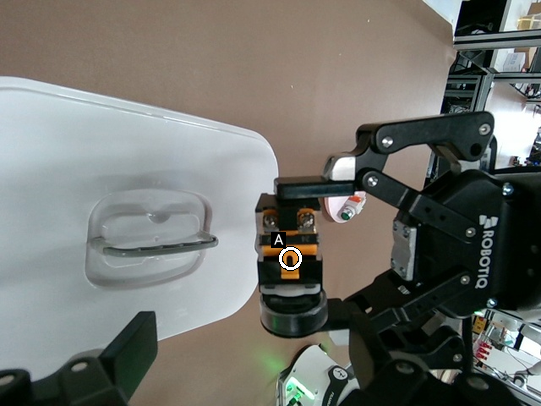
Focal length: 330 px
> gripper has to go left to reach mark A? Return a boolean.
false
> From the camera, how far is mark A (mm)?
163 millimetres
